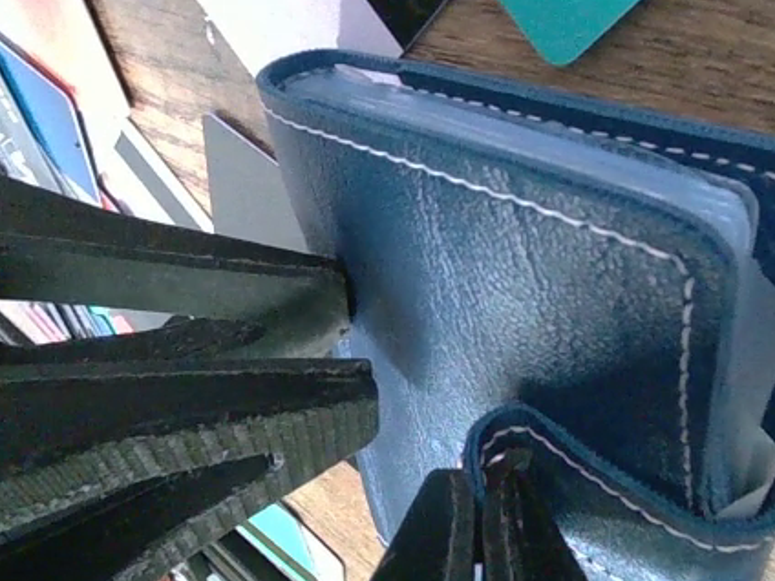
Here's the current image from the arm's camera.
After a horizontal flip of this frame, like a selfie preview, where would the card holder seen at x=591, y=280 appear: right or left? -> Left
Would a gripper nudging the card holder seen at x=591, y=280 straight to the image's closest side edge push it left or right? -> Right
